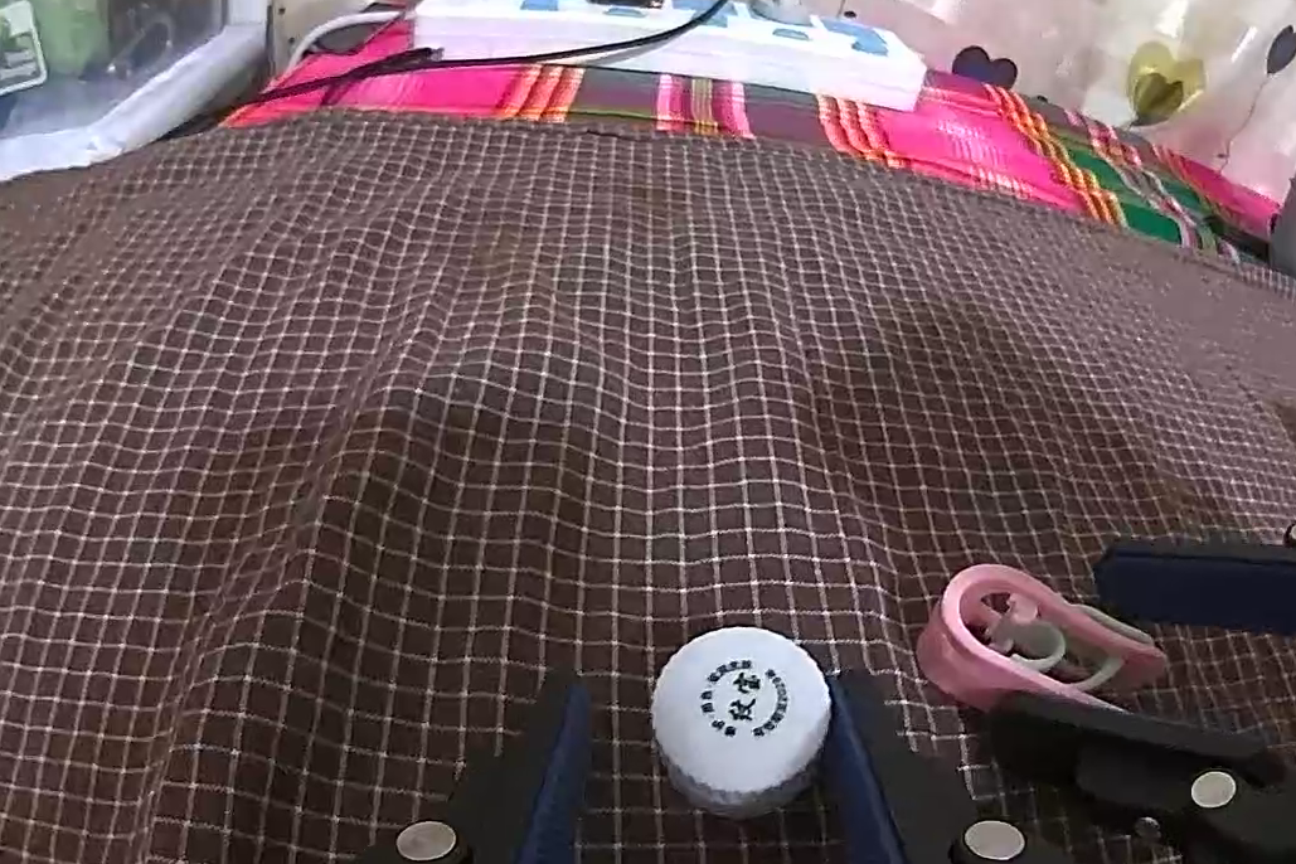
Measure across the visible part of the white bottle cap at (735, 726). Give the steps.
Real size ≈ 3.0 cm
Endpoints: (710, 811), (764, 630)
Size in pixels = √((764 - 710)² + (811 - 630)²) = 189 px
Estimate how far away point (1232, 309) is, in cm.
28.7
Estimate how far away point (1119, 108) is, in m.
0.442
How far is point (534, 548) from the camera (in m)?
0.143
